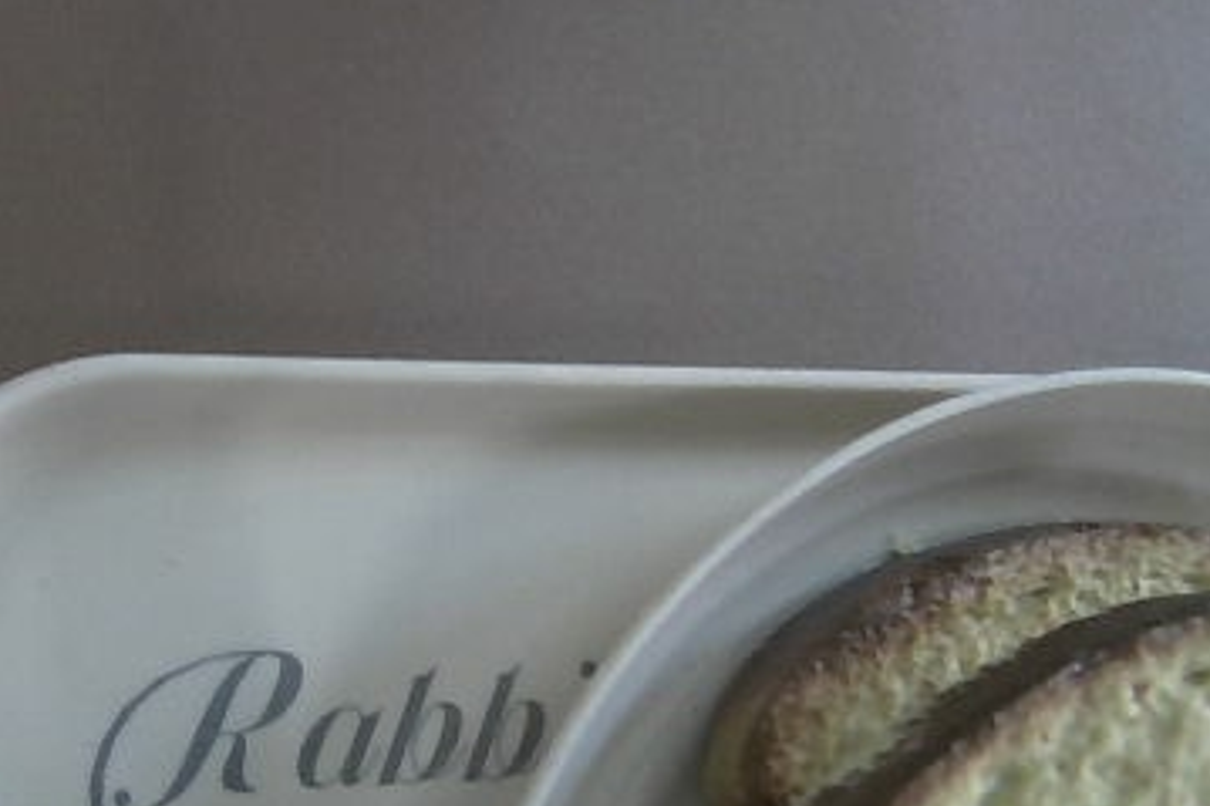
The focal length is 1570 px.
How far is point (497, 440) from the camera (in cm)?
21.1
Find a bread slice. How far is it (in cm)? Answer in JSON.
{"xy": [820, 703], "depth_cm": 19.0}
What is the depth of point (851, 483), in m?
0.22
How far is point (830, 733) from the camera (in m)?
0.19
